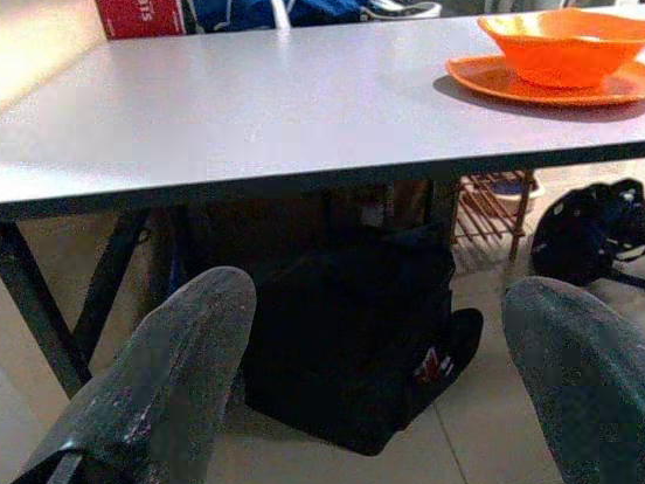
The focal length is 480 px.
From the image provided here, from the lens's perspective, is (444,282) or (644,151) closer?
(644,151)

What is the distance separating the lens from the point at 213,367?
0.264ft

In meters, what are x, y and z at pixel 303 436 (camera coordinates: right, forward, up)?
(-0.039, 0.942, -0.390)

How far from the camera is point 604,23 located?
0.540m

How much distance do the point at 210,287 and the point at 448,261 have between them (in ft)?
3.426

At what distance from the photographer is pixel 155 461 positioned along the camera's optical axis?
2.40 inches

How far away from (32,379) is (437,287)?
740 mm

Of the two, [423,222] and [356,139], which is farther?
[423,222]

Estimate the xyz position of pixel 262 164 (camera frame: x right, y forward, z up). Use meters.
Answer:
(-0.048, 0.383, 0.062)

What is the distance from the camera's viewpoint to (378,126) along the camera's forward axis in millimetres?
447

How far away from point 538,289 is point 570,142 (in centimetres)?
36.0

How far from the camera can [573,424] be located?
76 mm

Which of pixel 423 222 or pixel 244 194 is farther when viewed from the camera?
pixel 423 222

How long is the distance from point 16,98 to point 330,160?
1.443ft

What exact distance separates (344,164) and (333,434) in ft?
2.266

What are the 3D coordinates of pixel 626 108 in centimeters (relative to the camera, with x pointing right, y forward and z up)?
(29.8, 45.5, 13.1)

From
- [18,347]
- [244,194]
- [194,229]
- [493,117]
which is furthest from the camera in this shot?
[194,229]

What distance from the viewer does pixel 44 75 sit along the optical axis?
2.211ft

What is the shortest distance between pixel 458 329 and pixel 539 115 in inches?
25.68

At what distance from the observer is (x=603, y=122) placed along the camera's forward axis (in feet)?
1.403

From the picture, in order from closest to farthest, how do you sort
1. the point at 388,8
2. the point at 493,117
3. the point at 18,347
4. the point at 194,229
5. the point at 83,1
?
the point at 493,117
the point at 18,347
the point at 83,1
the point at 388,8
the point at 194,229

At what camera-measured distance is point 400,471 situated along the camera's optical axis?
2.863 feet

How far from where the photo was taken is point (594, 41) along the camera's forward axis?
0.433 meters
